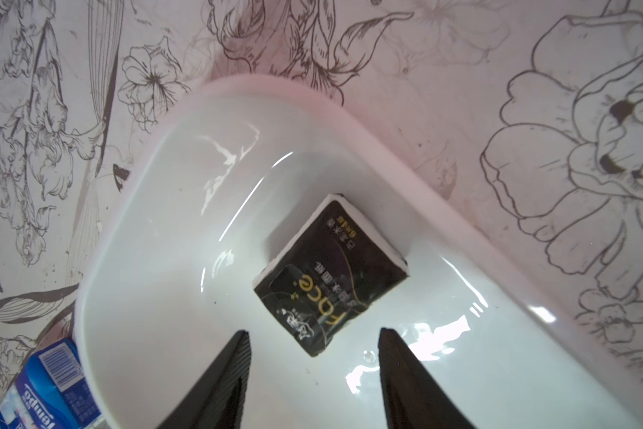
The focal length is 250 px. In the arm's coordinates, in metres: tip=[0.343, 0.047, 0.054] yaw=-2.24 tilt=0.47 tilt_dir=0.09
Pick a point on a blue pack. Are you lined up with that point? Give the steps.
Blue pack: at (49, 400)
Going straight down, the gripper lands at: (330, 315)
Error right in the image ≈ -0.236 m
Error up in the image ≈ -0.116 m
Image right, in the arm's axes = (cos(yaw), sin(yaw)) = (cos(-2.24), sin(-2.24)) = (-0.620, -0.784)
Image up, in the arm's axes = (-sin(yaw), cos(yaw)) = (0.784, -0.620)
Move = error right × image right + error up × image up = -0.236 × (-0.620, -0.784) + (-0.116) × (0.784, -0.620) = (0.055, 0.257) m
Target = tip + move = (0.343, 0.047) + (0.055, 0.257) = (0.398, 0.304) m
Distance to move = √(0.055² + 0.257²) = 0.263 m
Lined up (within 0.02 m)? 0.263 ≥ 0.02, so no
